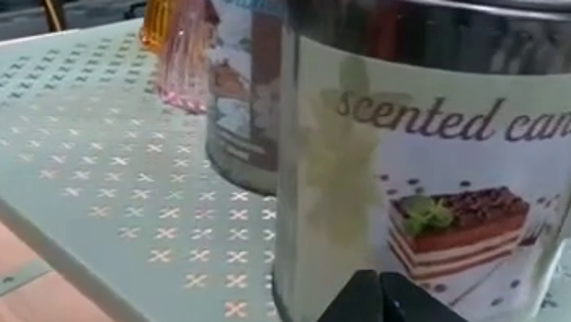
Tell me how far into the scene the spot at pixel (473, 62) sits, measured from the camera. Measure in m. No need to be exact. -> 0.08 m
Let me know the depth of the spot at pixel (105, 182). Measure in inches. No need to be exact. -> 8 in
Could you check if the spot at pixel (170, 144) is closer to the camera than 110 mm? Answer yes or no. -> no
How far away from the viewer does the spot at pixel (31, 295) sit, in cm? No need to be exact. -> 35 cm
